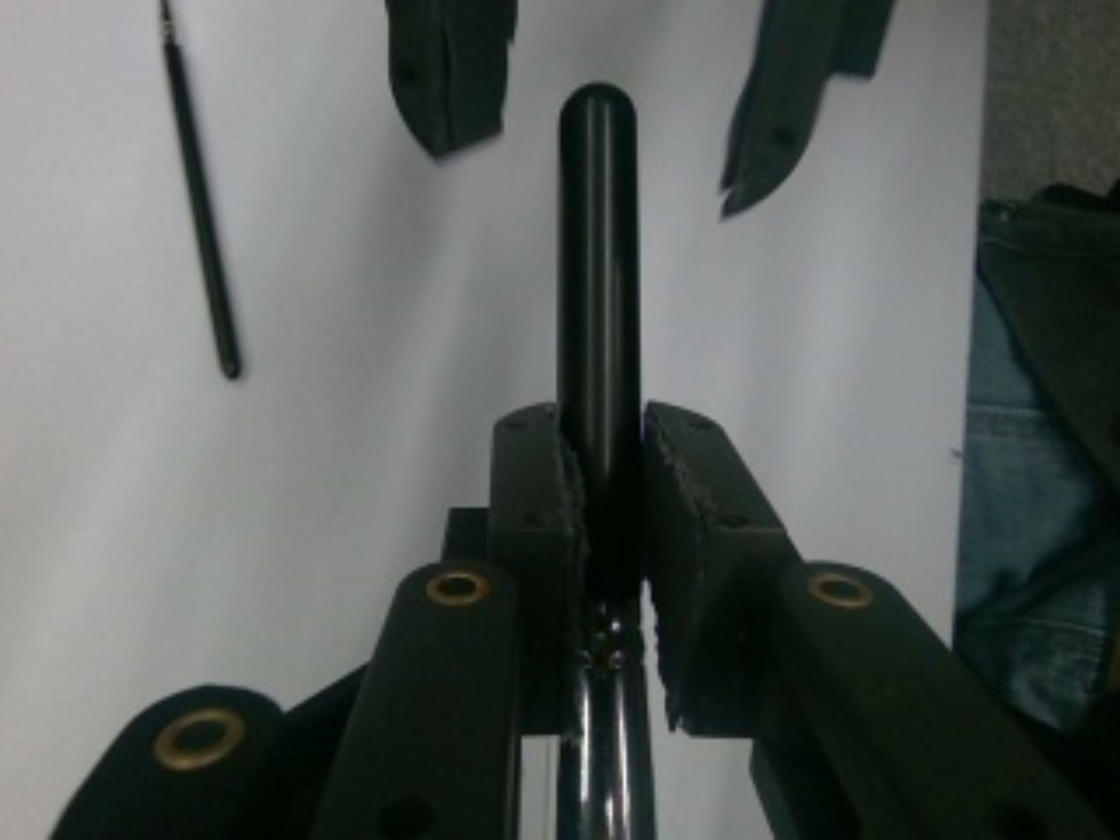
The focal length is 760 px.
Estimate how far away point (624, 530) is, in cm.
8.9
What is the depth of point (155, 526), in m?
0.196
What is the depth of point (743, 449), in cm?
18.9
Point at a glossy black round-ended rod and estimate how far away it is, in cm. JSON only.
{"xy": [600, 138], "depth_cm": 9.2}
